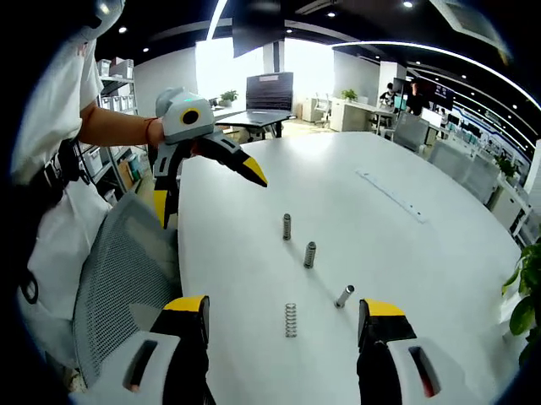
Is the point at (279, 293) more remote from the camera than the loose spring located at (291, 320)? yes
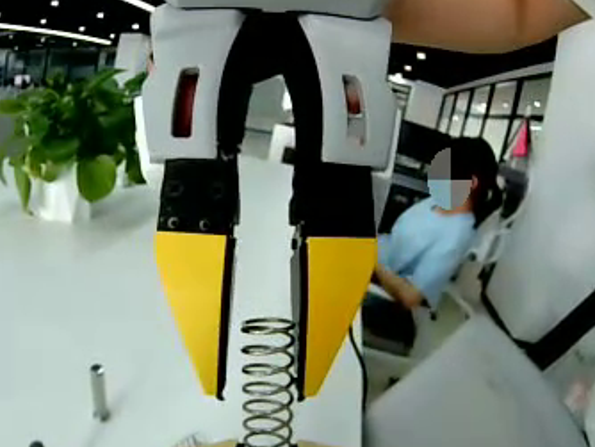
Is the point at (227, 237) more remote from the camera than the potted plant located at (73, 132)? no
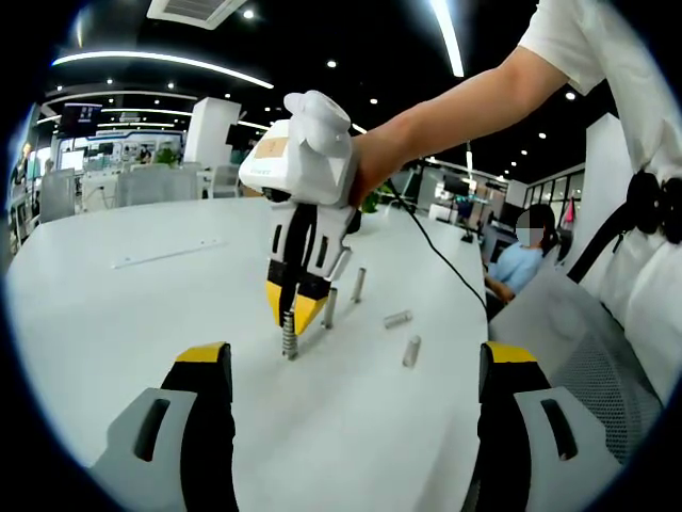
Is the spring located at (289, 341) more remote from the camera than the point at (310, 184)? yes
